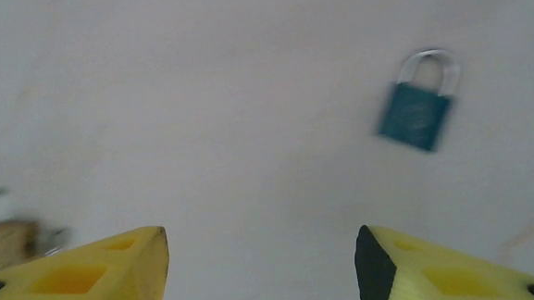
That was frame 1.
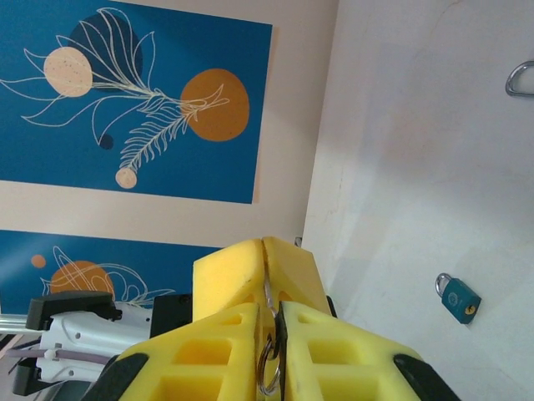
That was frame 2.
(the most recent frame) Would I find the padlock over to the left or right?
right
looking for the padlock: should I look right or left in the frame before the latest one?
right
